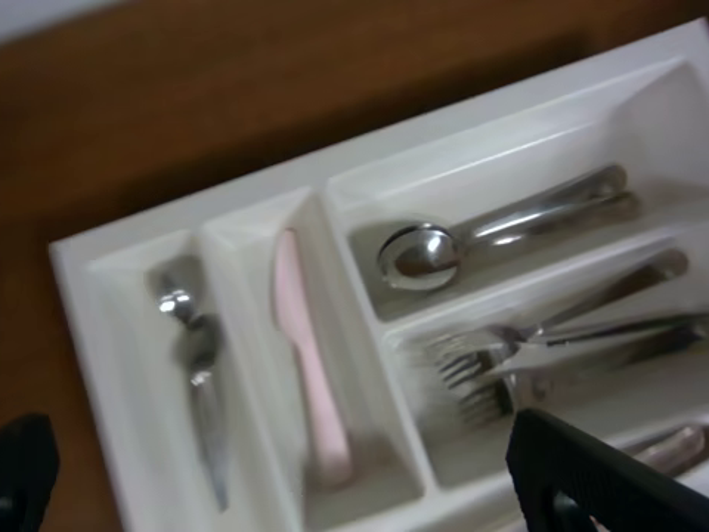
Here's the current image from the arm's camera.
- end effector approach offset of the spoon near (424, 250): 224 millimeters
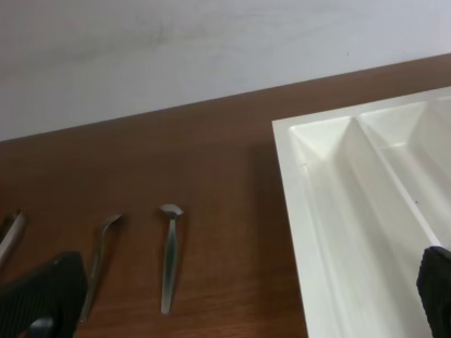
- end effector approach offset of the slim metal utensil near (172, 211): 245 millimeters
